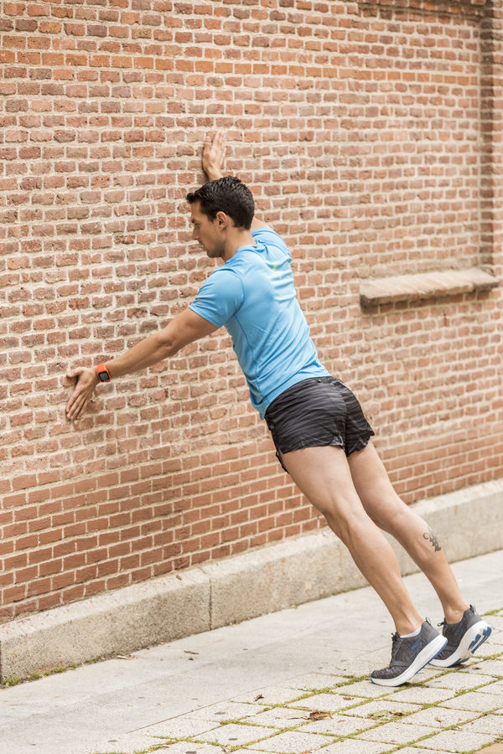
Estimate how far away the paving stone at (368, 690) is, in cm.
936.0
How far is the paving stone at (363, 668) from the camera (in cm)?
1008.0
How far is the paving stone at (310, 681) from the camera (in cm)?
965.3
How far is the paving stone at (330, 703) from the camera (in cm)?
906.1
